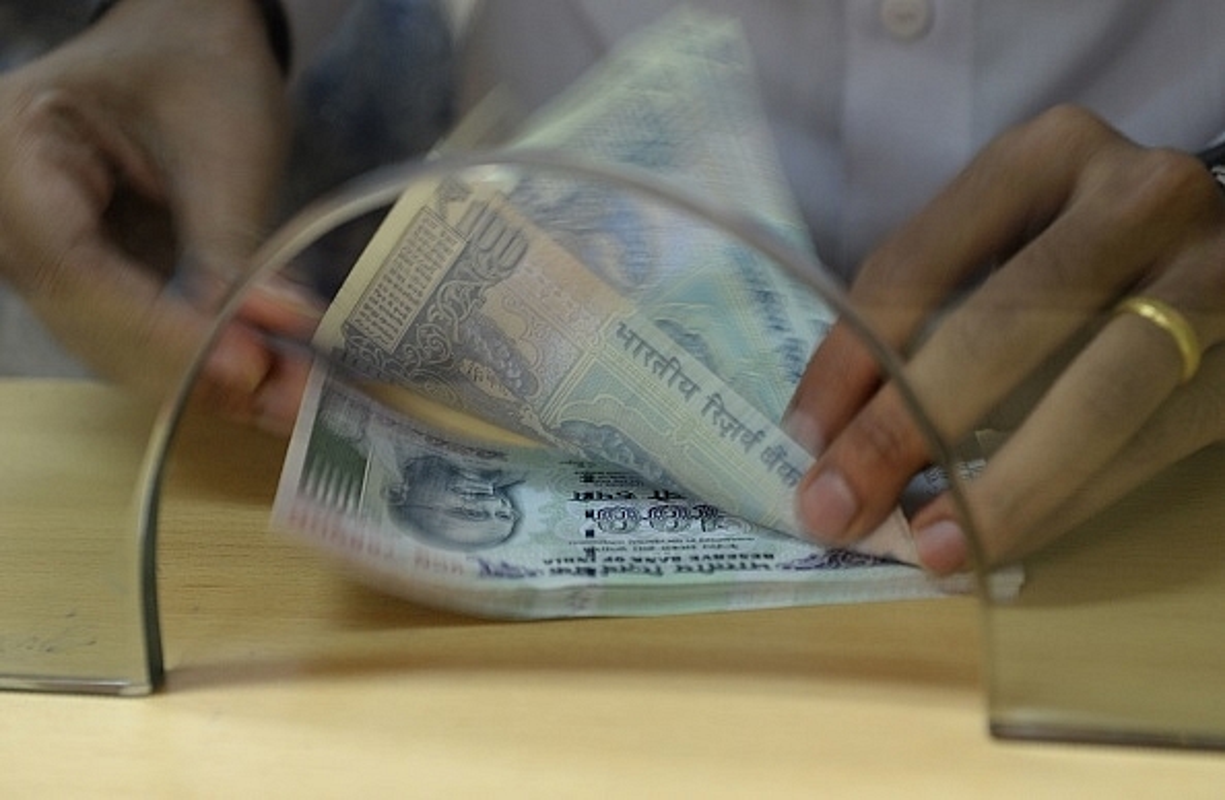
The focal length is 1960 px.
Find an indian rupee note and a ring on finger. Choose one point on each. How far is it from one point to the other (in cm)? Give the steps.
Indian rupee note: at (539, 524), depth: about 41.0 cm
Ring on finger: at (1168, 326), depth: about 37.9 cm
Offset in the image plane: about 12.9 cm
Depth offset = 41.0 - 37.9 = 3.1 cm
Straight-line distance = sqrt(offset in the image plane^2 + depth offset^2) = sqrt(12.9^2 + 3.1^2) = 13.3 cm
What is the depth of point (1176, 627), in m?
0.38
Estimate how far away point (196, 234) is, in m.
0.37
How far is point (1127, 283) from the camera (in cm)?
38.0
